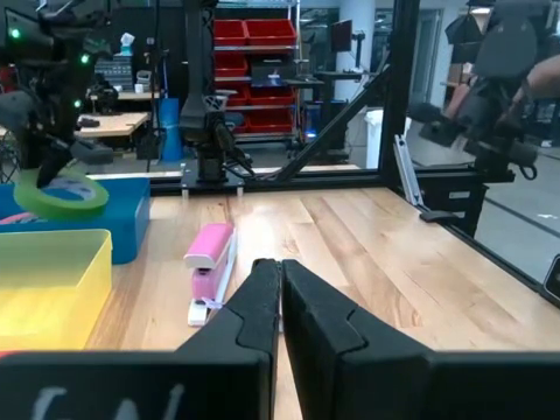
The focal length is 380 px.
Query: Is the separation between point <205, 106> and the camera under 1 meter?
Result: Yep
Query: Is the separation between point <244, 34> and the camera under 1 meter?
Result: Nope
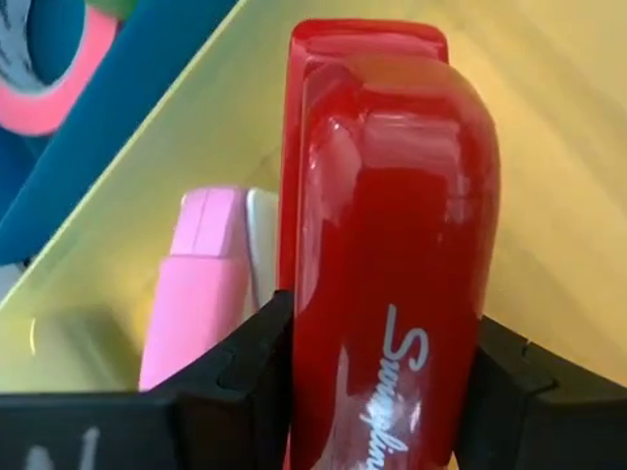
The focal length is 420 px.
Query: Is the separation between point <72, 127> and the camera under 0.07 meters?
Result: Nope
Query: Is the separation between point <319, 328> and the camera under 0.05 meters?
Result: Nope
